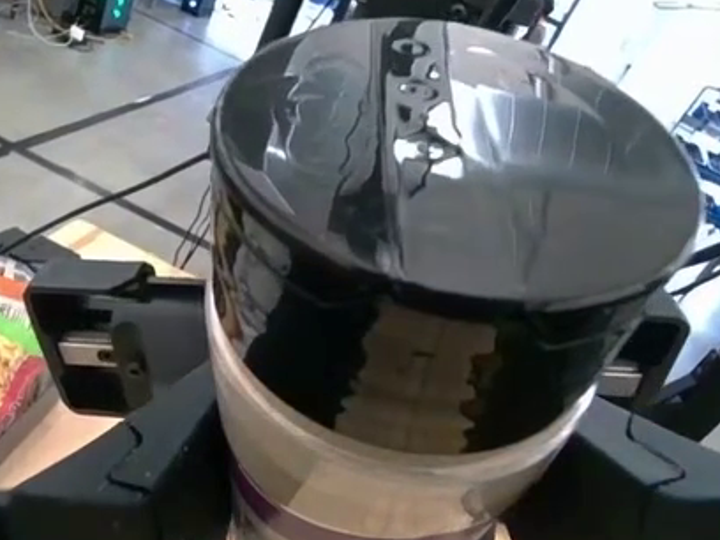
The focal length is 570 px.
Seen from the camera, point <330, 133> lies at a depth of six centimetres.
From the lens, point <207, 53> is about four hundred ninety-six centimetres away.
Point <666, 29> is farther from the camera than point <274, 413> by four hundred fifty-seven centimetres.
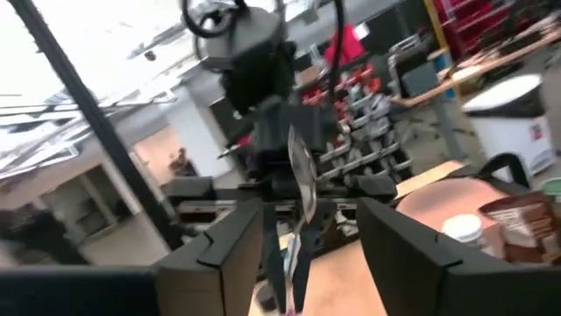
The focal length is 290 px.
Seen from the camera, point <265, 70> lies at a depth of twenty-two centimetres.
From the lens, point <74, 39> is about three hundred thirty-nine centimetres away.
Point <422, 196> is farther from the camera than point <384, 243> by fifty-three centimetres.
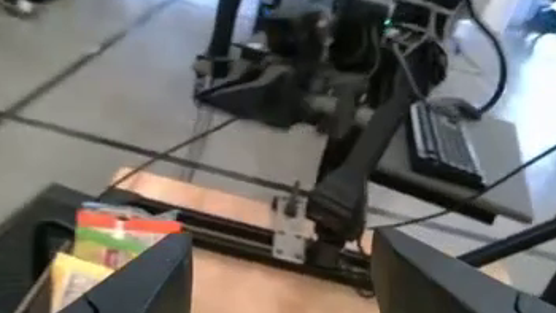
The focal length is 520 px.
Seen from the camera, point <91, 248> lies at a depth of fifty-eight centimetres.
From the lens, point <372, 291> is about eighty-three centimetres away.
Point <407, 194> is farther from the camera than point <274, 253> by twenty-seven centimetres.
